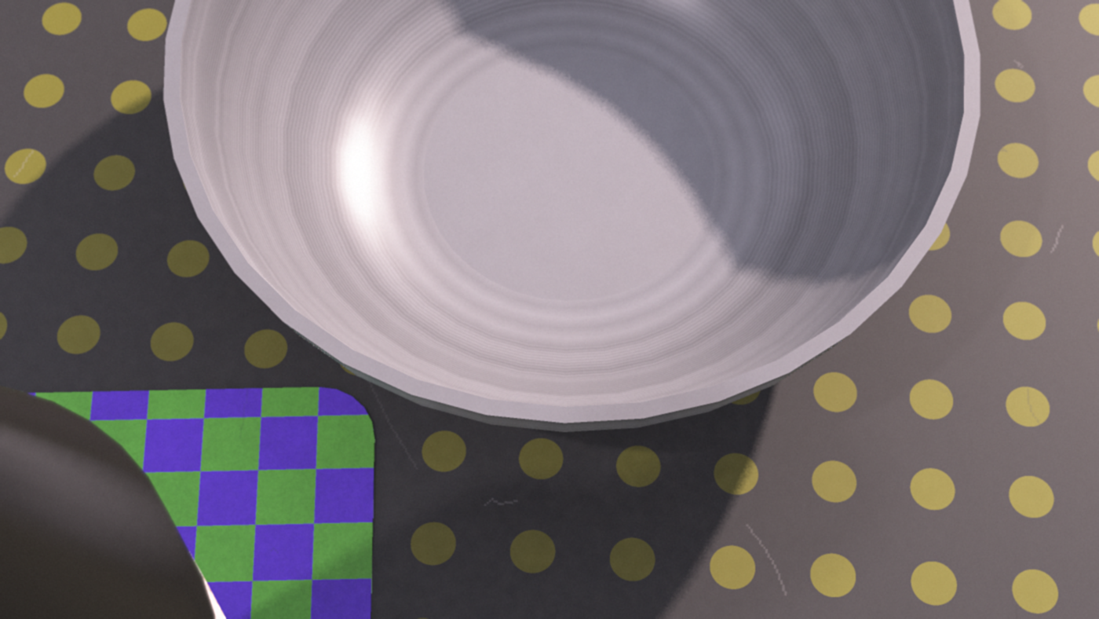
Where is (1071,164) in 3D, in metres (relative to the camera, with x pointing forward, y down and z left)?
(0.391, -0.031, -0.113)

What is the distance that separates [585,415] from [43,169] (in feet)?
0.485

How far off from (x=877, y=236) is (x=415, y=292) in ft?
0.306

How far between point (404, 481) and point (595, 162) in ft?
0.265

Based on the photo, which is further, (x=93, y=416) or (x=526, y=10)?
(x=526, y=10)

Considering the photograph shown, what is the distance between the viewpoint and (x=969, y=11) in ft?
1.143

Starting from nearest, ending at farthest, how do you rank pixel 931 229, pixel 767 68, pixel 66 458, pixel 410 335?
pixel 66 458
pixel 931 229
pixel 410 335
pixel 767 68

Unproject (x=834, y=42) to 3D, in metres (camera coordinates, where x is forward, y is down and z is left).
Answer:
(0.381, -0.056, -0.060)

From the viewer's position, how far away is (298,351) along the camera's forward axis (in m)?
0.370

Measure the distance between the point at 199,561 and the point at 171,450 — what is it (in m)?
0.024

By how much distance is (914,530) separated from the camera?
35.3 cm

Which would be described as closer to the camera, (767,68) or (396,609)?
(396,609)

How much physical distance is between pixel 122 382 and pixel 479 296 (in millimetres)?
74

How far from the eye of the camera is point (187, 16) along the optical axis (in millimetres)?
347

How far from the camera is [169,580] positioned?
7.87 inches

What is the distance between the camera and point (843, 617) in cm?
34.5

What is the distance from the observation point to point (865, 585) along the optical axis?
0.348 metres

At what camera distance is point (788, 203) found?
376 mm

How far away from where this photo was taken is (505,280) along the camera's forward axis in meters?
0.373

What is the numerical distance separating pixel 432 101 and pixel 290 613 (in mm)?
116

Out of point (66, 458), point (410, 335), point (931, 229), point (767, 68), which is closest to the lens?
point (66, 458)

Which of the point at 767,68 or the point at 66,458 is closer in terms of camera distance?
the point at 66,458

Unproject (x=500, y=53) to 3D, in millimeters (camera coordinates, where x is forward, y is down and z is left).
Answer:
(398, -56, 11)
